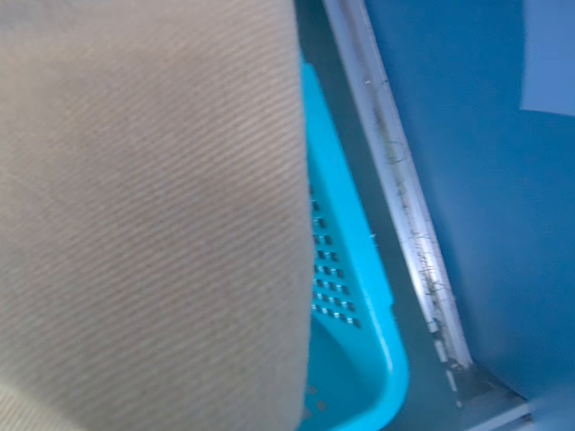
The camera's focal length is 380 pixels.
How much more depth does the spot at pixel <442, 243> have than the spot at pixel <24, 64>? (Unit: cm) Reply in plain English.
The additional distance from the camera to the spot at pixel <442, 243>, beyond the spot at pixel <24, 64>, is 36.0 cm.
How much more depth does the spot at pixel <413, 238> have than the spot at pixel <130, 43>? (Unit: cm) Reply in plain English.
The additional distance from the camera to the spot at pixel <413, 238>, beyond the spot at pixel <130, 43>, is 34.6 cm.
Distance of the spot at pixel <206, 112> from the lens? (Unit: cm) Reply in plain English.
The spot at pixel <206, 112> lies at roughly 6.8 cm from the camera.
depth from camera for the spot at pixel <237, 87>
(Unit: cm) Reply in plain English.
The spot at pixel <237, 87> lies at roughly 7.0 cm from the camera.
